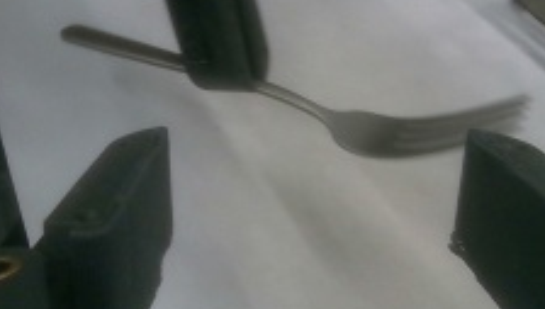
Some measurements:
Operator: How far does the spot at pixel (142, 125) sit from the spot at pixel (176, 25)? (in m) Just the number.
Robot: 0.068
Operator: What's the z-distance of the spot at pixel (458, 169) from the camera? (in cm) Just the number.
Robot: 22.8
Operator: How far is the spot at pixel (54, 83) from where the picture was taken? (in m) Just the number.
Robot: 0.254
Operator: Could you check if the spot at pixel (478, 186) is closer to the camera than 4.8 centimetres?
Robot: No.
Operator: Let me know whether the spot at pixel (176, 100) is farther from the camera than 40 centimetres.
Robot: No.
